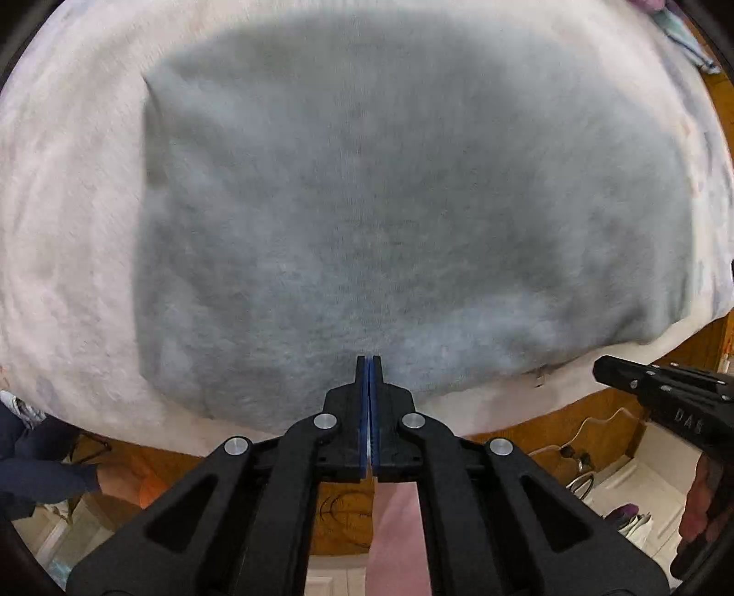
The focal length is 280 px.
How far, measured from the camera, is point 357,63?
4.30 inches

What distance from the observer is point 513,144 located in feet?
0.404

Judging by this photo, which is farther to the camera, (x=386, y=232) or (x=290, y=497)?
(x=386, y=232)

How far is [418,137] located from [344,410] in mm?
122

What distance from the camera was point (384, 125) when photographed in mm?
116

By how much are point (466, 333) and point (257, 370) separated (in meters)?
0.102

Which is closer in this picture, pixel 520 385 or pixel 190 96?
pixel 190 96

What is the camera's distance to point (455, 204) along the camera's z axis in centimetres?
12.5

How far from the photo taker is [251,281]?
0.121m

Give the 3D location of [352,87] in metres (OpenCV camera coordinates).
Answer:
(-0.007, -0.104, 0.111)

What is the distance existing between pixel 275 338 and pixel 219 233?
0.183ft

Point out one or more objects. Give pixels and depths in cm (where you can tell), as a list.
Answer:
- grey fleece garment (390, 206): 12.3 cm
- white blanket (59, 228)

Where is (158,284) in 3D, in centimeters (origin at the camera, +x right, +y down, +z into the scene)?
(-10.7, -0.7, 11.7)

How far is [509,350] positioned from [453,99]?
13.7 centimetres

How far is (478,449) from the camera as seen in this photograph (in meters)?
0.069

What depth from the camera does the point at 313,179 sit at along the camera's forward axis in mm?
118

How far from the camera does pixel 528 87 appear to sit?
0.118 m
